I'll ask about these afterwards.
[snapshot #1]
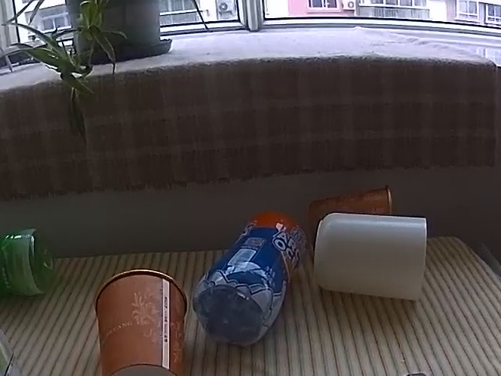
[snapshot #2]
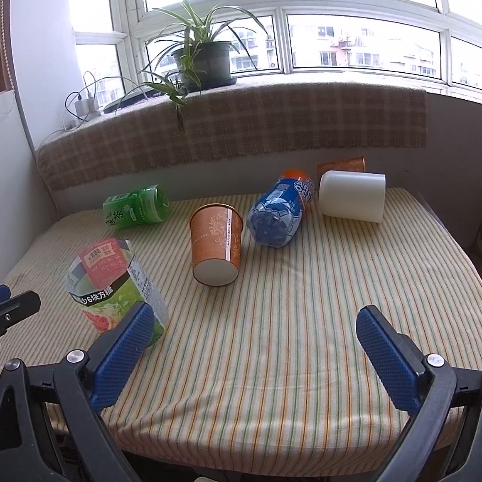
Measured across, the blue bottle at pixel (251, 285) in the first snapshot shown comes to 6.1 cm.
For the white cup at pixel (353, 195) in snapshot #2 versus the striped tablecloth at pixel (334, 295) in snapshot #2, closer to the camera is the striped tablecloth.
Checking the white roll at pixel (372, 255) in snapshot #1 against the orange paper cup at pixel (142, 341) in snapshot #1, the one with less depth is the orange paper cup.
